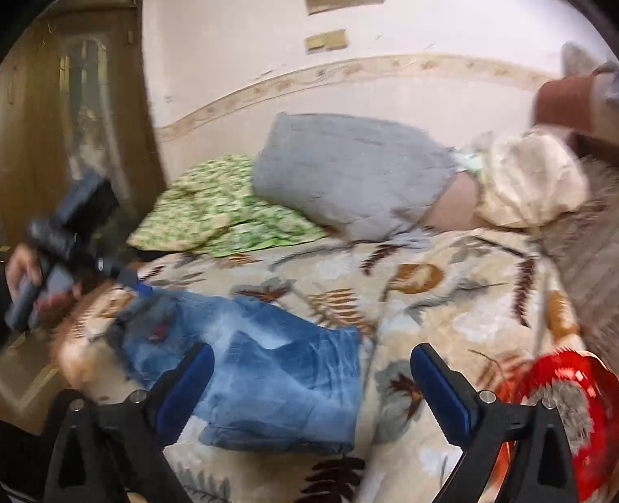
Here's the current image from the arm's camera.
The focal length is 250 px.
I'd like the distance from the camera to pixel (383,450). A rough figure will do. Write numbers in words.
one hundred seventy millimetres
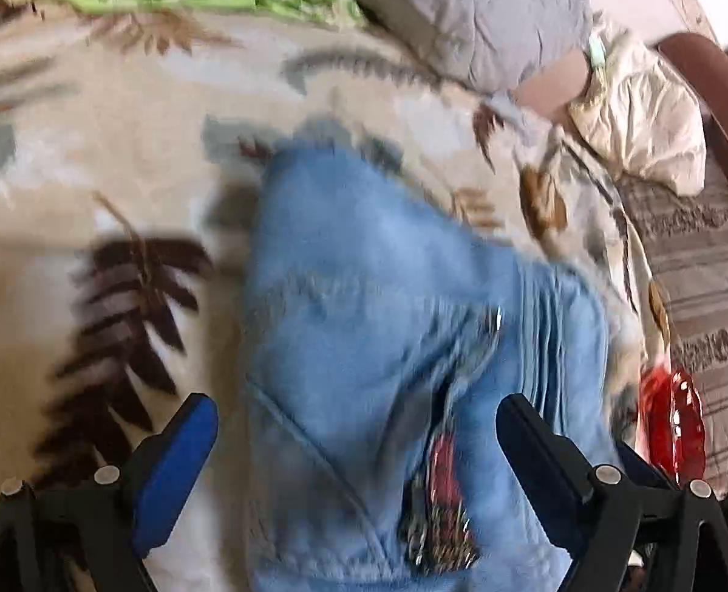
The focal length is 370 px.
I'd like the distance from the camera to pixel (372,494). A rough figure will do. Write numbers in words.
one hundred ten millimetres
